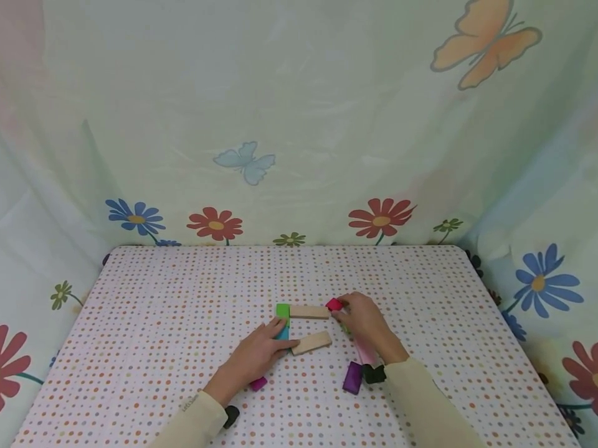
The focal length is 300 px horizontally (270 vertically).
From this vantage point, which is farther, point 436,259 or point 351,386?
point 436,259

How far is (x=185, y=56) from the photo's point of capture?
419mm

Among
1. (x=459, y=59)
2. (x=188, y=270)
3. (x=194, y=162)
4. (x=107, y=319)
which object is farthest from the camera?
(x=188, y=270)

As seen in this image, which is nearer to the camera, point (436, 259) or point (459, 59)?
point (459, 59)

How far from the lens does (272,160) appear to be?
23.87 inches

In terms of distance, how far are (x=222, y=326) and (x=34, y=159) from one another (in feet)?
1.817

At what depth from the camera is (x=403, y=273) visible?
2.672ft

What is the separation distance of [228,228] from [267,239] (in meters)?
0.120

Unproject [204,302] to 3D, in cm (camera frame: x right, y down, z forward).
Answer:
(-23.9, 22.2, 72.3)

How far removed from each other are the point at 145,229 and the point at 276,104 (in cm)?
52.8

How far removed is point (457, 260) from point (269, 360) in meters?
0.591

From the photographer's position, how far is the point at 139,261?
0.806 m

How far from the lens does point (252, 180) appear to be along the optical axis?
2.110 feet

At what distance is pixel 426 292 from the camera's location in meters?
0.780

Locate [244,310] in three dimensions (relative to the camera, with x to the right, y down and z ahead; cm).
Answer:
(-13.4, 23.7, 71.2)

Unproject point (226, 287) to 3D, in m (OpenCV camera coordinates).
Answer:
(-0.192, 0.186, 0.762)

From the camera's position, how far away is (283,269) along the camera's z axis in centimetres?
80.6

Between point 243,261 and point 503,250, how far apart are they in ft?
2.165

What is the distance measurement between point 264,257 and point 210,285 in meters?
0.173

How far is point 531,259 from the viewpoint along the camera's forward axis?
0.718 meters

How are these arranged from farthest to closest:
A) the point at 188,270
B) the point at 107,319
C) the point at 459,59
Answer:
the point at 188,270 > the point at 107,319 > the point at 459,59

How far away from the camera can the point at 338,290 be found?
764 millimetres

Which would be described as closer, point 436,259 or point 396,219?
point 396,219
